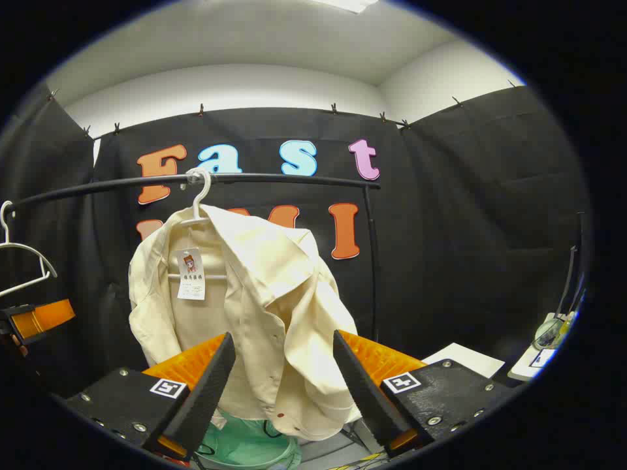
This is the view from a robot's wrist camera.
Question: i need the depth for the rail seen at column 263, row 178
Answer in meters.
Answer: Approx. 0.373 meters.

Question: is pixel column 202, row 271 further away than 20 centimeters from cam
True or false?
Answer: True.

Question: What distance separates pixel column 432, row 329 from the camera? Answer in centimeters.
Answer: Approx. 118.8 centimeters.

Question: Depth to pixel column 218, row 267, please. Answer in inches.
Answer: Approx. 11.9 inches.

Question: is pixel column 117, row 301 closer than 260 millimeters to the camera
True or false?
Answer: False.

